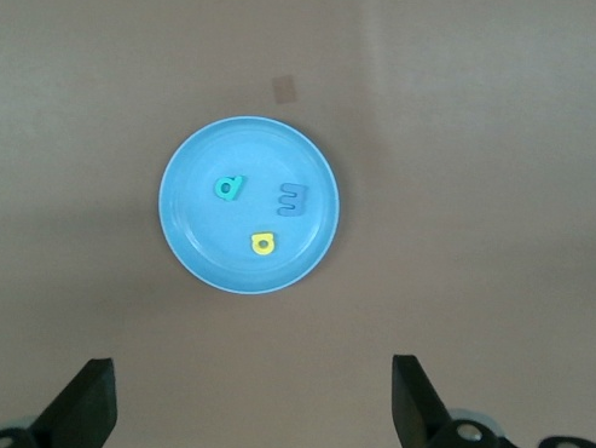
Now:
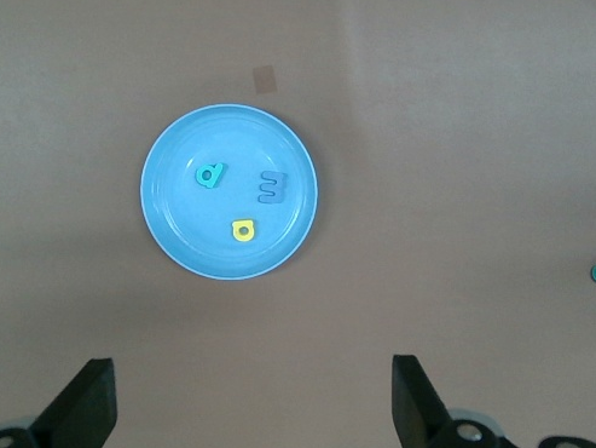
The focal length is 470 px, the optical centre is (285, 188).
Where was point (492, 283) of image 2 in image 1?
[517, 297]
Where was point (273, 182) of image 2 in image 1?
[293, 194]
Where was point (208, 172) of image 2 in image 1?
[227, 185]
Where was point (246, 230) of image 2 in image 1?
[265, 243]
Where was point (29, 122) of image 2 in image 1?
[46, 134]
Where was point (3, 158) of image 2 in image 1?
[20, 170]
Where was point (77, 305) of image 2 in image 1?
[97, 317]
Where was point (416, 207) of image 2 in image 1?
[439, 220]
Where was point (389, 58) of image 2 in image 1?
[413, 67]
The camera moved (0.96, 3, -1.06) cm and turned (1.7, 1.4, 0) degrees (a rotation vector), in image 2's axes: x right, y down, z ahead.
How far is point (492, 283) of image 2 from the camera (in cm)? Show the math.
Same point in image 1: (517, 297)
Lens distortion: small
With the camera's turn undone = (517, 297) rotated by (-1.7, -1.4, 0) degrees = (505, 310)
Disparity in y = 310 − 283 = 27 px
Pixels from centre = 310 − 188 = 122 px
Depth = (focal length × move down − pixels from centre × move ahead) ÷ disparity = (470 × 3 − 122 × (-1.06)) ÷ 27 = (1410 − (-129.32)) ÷ 27 = 1539.32 ÷ 27 = 57.0 cm
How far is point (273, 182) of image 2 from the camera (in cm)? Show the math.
Same point in image 1: (293, 194)
Lens distortion: small
With the camera's turn undone = (293, 194) rotated by (-1.7, -1.4, 0) degrees = (282, 208)
Disparity in y = 208 − 182 = 26 px
Pixels from centre = 208 − 188 = 20 px
Depth = (focal length × move down − pixels from centre × move ahead) ÷ disparity = (470 × 3 − 20 × (-1.06)) ÷ 26 = (1410 − (-21.2)) ÷ 26 = 1431.2 ÷ 26 = 55.0 cm
